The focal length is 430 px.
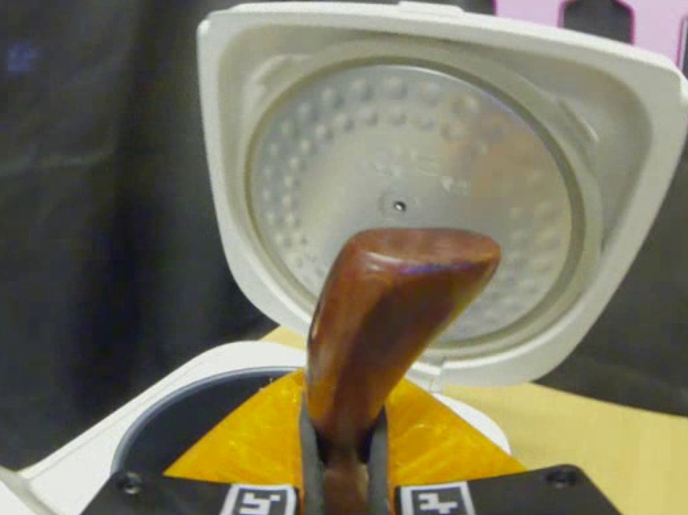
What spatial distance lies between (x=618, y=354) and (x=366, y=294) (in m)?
0.642

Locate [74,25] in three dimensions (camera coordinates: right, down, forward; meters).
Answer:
(-0.345, -0.313, 0.376)

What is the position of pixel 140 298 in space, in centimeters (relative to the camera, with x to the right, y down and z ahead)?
(-31.1, 8.1, 60.0)

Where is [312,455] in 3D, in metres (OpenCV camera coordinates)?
(-0.007, 0.055, 0.094)

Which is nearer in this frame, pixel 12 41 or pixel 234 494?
pixel 234 494

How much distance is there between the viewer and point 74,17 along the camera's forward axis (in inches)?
14.56

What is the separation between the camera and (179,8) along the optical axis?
0.472 metres

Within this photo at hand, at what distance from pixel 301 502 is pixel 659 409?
0.729 meters

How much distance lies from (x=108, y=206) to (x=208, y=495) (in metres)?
0.551

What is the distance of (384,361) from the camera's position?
89 millimetres

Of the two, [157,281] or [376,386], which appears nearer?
[376,386]

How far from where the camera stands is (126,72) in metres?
0.460

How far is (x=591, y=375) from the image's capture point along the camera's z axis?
1.886 feet

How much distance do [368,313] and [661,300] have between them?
595 mm

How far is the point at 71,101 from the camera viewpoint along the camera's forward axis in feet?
1.386

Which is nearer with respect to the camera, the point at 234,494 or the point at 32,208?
the point at 234,494

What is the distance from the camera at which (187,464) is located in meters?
0.086

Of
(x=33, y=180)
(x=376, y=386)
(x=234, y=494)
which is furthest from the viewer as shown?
(x=33, y=180)

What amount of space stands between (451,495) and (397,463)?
0.022 metres

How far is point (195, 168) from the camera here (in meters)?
0.604

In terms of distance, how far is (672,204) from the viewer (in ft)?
1.394

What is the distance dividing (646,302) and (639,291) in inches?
0.98

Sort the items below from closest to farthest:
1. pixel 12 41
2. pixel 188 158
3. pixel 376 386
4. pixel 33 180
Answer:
pixel 376 386, pixel 12 41, pixel 33 180, pixel 188 158
